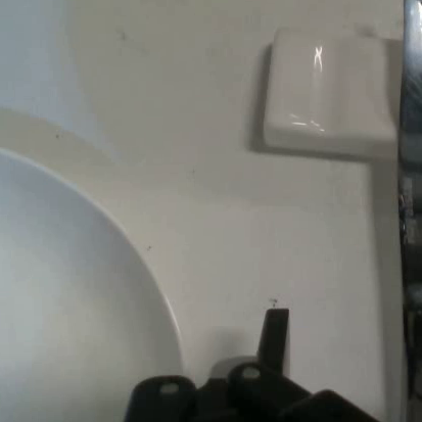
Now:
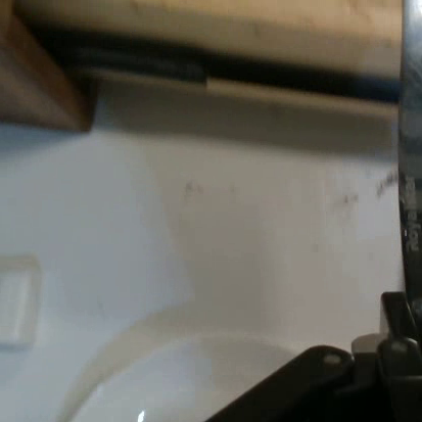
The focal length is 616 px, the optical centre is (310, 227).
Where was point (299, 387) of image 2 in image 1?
on the gripper
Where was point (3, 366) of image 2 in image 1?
out of view
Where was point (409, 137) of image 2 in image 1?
moved
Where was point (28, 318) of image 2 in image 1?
out of view
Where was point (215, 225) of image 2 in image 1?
out of view
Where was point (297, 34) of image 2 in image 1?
out of view
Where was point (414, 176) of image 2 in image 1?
moved
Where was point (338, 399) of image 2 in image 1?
moved
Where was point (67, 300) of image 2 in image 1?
out of view
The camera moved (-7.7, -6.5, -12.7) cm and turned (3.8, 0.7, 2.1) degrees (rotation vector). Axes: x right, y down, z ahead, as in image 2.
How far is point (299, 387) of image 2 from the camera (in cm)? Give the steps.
In image 1: it moves with the camera, so can't triangulate
Depth by eye: about 12.4 cm
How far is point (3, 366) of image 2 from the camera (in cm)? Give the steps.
In image 1: out of view, so can't triangulate
Depth by eye: about 33.5 cm
